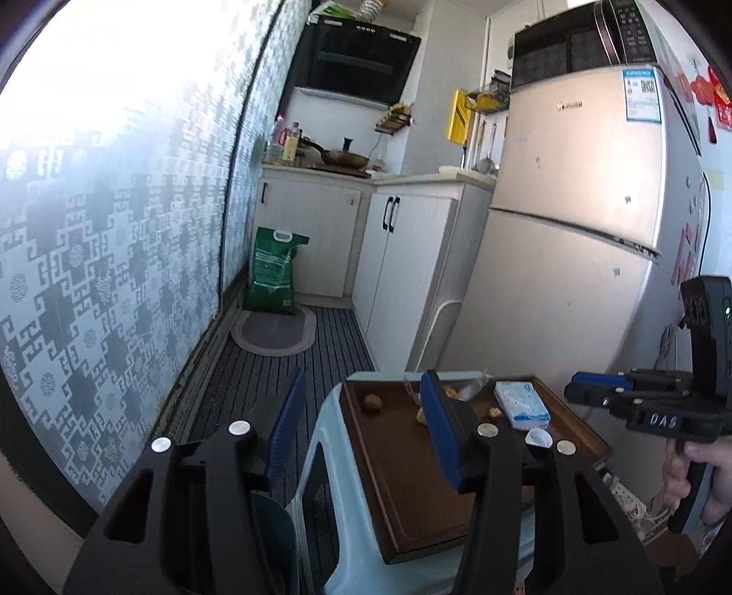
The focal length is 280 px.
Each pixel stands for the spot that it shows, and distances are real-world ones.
Prompt: Next, the distance between pixel (275, 127) and pixel (424, 507). Answer in a sentence.
Response: Taking depth into account, pixel (275, 127) and pixel (424, 507) are 153 centimeters apart.

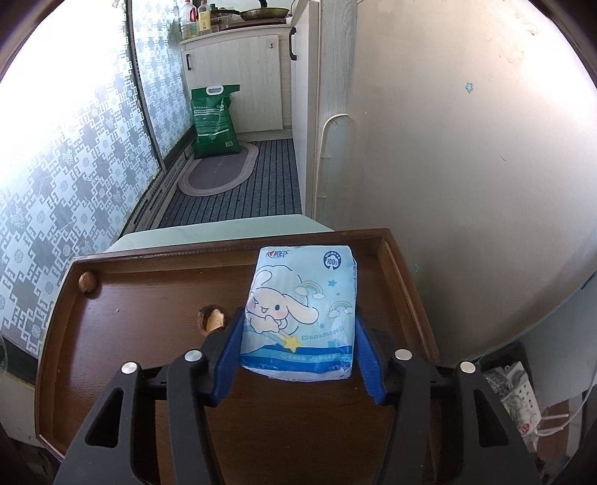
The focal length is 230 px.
Prompt: Next, the distance between pixel (374, 425) and pixel (323, 258). Answer in a sentence.
Response: Taking depth into account, pixel (374, 425) and pixel (323, 258) are 9 centimeters apart.

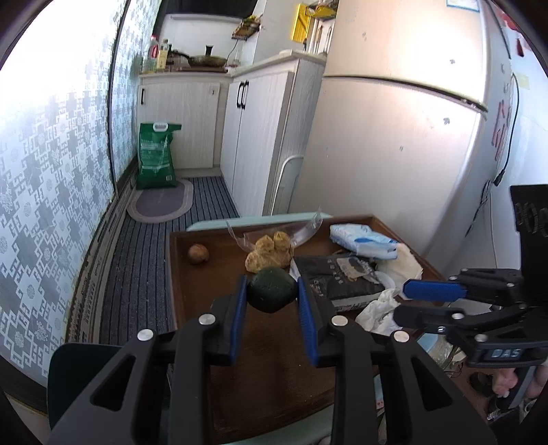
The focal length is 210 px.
Prompt: Next, the distance between pixel (145, 197) and pixel (283, 151). Answer in a sentence.
Response: Taking depth into account, pixel (145, 197) and pixel (283, 151) are 90 centimeters apart.

